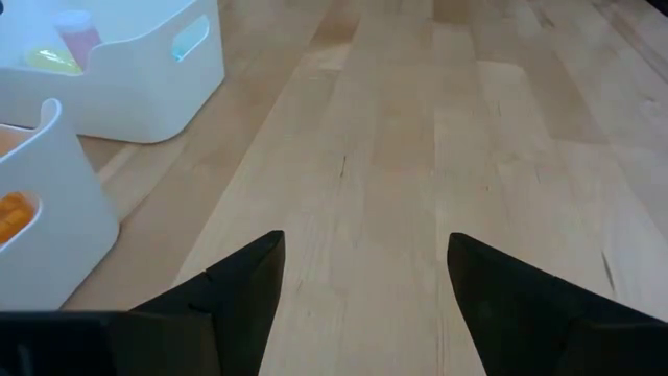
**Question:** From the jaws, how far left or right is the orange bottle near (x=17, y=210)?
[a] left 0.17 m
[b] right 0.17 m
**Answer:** [a] left 0.17 m

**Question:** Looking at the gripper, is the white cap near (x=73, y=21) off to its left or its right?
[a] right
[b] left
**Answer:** [b] left

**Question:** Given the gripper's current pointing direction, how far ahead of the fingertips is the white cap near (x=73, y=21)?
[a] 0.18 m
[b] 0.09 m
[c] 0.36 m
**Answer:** [a] 0.18 m

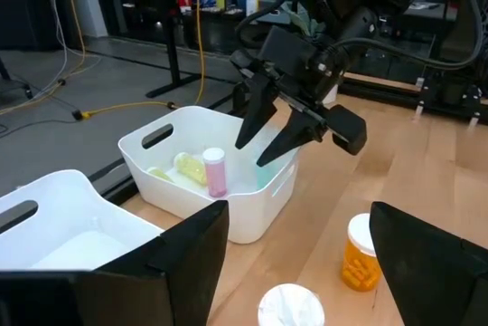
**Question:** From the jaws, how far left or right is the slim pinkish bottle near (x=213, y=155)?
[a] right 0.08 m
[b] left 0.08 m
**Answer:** [b] left 0.08 m

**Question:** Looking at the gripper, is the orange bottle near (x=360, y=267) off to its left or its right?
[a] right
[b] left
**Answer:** [a] right

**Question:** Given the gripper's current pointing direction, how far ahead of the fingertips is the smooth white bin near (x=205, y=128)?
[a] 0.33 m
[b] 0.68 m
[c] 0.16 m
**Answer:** [a] 0.33 m

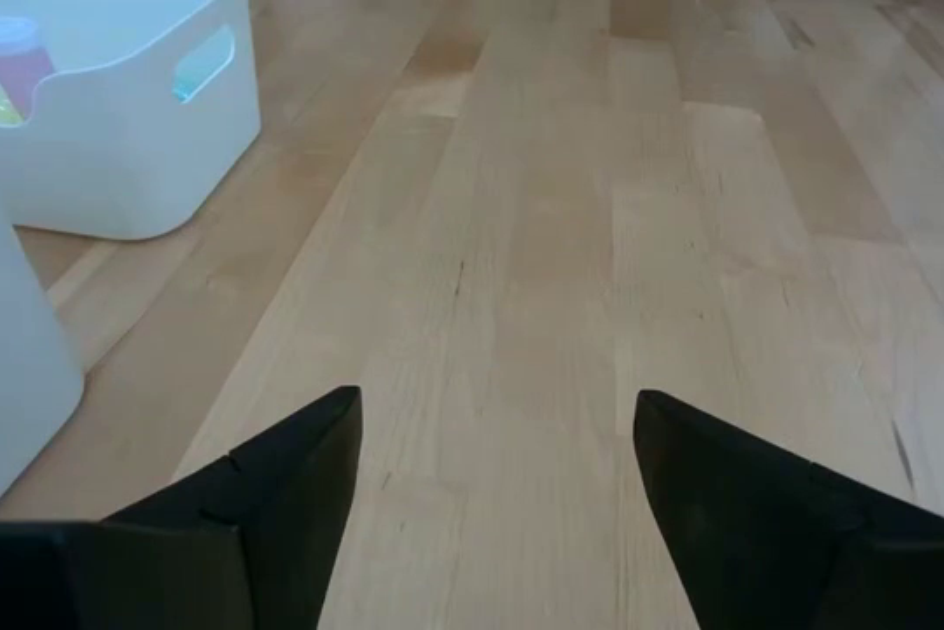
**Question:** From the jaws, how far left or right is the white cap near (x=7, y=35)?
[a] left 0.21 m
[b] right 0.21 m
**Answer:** [a] left 0.21 m

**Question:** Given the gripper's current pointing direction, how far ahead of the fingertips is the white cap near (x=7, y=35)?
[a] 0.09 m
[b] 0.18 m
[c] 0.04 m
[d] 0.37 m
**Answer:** [b] 0.18 m

